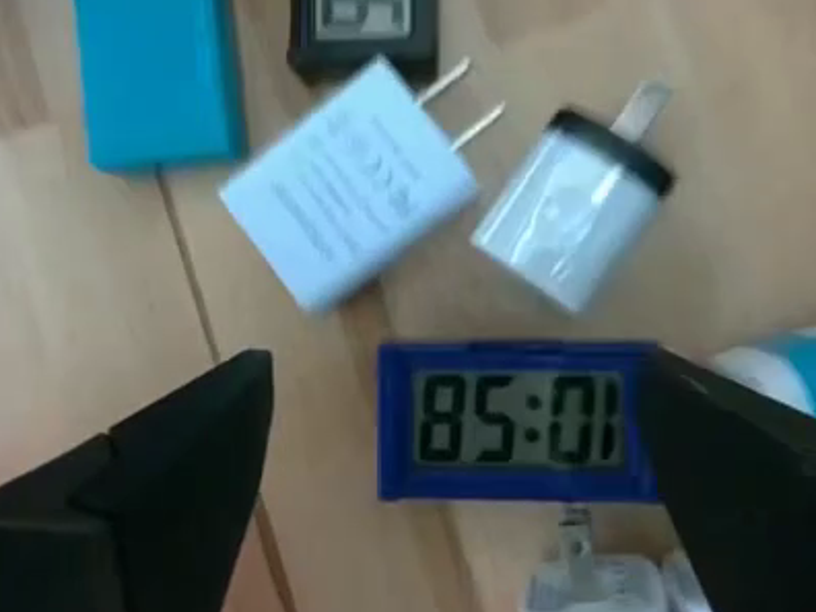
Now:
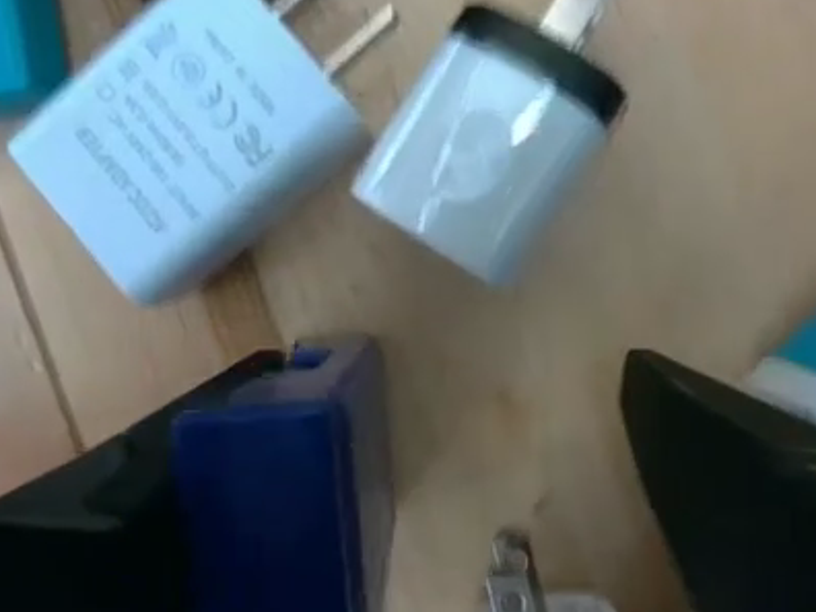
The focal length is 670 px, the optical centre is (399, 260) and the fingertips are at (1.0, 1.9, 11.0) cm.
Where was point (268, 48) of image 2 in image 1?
[416, 132]
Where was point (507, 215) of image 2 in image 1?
[584, 260]
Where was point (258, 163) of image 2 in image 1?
[406, 215]
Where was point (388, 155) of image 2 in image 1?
[500, 215]
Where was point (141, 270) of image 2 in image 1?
[315, 289]
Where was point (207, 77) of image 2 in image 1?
[371, 151]
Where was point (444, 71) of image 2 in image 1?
[542, 156]
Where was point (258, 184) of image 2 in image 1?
[405, 230]
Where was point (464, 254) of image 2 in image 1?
[552, 286]
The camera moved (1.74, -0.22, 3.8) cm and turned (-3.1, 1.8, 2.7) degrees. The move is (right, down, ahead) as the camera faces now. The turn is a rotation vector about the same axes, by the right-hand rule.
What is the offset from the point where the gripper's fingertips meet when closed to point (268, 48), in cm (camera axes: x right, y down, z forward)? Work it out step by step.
Match in image 1: (416, 132)
Lens distortion: small
Without the rotation = (416, 132) rotated by (3.1, -1.8, -2.7) degrees = (388, 94)
Disparity in x = 388 - 268 = 120 px
Pixels from centre = 388 - 399 = -11 px
Depth = (focal length * move right - pixels from centre * move ahead) / disparity = (670 * 1.74 - (-11) * 3.8) / 120 = (1165.8 - (-41.8)) / 120 = 1207.6 / 120 = 10.1 cm
Right of the camera = (x - centre x) * depth / focal length = (268 - 399) * 10.1 / 670 = -2.0 cm
Down from the camera = (y - centre y) * depth / focal length = (48 - 260) * 10.1 / 670 = -3.2 cm
Offset = (right, down, depth) - fingertips = (-2.0, -3.2, 10.1) - (1.0, 1.9, 11.0) = (-3.0, -5.1, -0.9) cm
Between the fingers? no
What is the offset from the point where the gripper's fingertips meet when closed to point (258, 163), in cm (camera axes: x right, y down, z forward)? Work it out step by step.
Match in image 1: (406, 215)
Lens distortion: small
Without the rotation = (406, 215) rotated by (3.1, -1.8, -2.7) degrees = (382, 179)
Disparity in x = 382 - 258 = 124 px
Pixels from centre = 382 - 399 = -17 px
Depth = (focal length * move right - pixels from centre * move ahead) / disparity = (670 * 1.74 - (-17) * 3.8) / 124 = (1165.8 - (-64.6)) / 124 = 1230.4 / 124 = 9.9 cm
Right of the camera = (x - centre x) * depth / focal length = (258 - 399) * 9.9 / 670 = -2.1 cm
Down from the camera = (y - centre y) * depth / focal length = (163 - 260) * 9.9 / 670 = -1.4 cm
Offset = (right, down, depth) - fingertips = (-2.1, -1.4, 9.9) - (1.0, 1.9, 11.0) = (-3.1, -3.3, -1.1) cm
Between the fingers? no
